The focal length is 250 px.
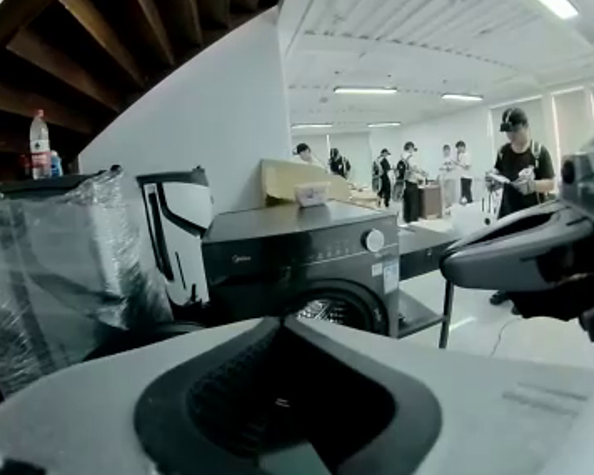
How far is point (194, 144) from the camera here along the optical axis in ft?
5.82

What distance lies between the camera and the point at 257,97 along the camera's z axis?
1.85 meters

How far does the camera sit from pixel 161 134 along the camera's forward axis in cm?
166.7

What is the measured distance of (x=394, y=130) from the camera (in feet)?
16.23

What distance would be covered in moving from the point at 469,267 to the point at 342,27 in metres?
3.27

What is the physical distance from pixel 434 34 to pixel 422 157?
116.70 inches

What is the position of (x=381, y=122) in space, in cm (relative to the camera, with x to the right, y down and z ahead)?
(181.1, -237.4, 482.0)

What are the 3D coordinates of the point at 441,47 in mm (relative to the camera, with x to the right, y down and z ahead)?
(2195, -2692, 2792)

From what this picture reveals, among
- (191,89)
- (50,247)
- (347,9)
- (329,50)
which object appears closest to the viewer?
(50,247)

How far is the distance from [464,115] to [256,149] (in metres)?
5.78

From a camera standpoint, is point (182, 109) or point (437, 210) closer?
point (182, 109)

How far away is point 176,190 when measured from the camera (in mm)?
1383

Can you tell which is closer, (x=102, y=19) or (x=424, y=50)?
(x=102, y=19)

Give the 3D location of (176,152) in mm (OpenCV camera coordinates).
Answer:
(-940, -643, 1743)

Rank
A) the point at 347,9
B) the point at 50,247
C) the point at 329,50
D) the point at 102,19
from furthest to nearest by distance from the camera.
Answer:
the point at 329,50, the point at 347,9, the point at 102,19, the point at 50,247

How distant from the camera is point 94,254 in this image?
0.61 metres

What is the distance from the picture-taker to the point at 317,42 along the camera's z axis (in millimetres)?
2485

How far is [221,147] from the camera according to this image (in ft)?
6.08

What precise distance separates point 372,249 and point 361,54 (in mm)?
3331

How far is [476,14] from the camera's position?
1.85 m

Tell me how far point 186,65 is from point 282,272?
1876mm

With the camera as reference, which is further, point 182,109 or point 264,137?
point 264,137

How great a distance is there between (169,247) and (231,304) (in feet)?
2.98
